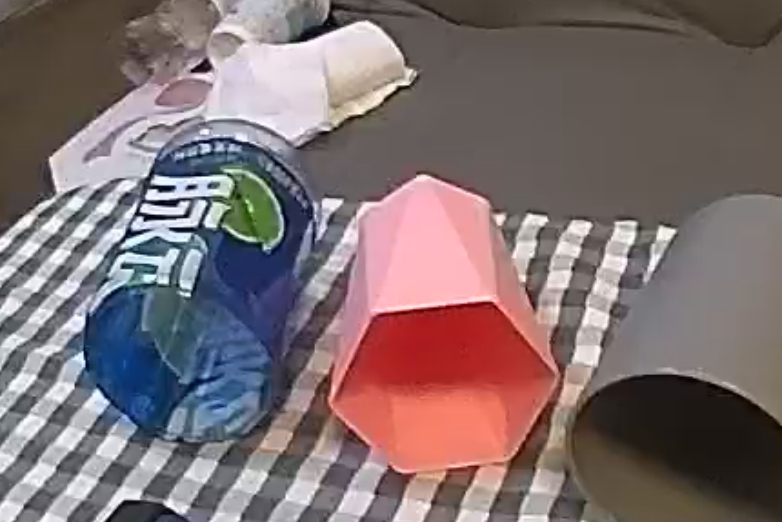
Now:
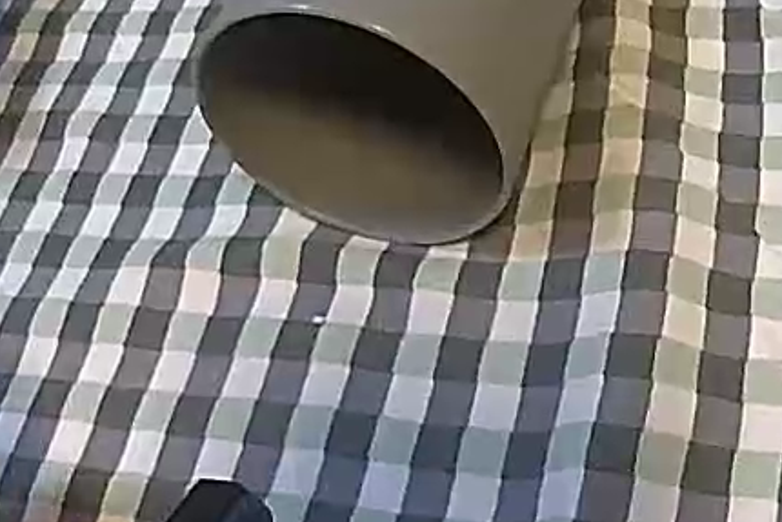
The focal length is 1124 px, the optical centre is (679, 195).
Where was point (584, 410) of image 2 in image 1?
out of view
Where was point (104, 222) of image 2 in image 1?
[416, 514]
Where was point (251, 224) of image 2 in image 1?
out of view
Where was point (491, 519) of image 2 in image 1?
out of view
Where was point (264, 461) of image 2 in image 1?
out of view
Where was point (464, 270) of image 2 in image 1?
out of view
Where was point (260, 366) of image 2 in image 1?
out of view
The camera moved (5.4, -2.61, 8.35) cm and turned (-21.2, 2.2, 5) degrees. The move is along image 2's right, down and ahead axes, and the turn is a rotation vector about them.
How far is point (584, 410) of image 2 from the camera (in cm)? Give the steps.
Same point in image 1: out of view, so can't triangulate
Estimated depth ≈ 21.3 cm
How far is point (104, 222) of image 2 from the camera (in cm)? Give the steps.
Same point in image 1: (416, 514)
Lens distortion: too large to triangulate
Estimated depth ≈ 25.4 cm
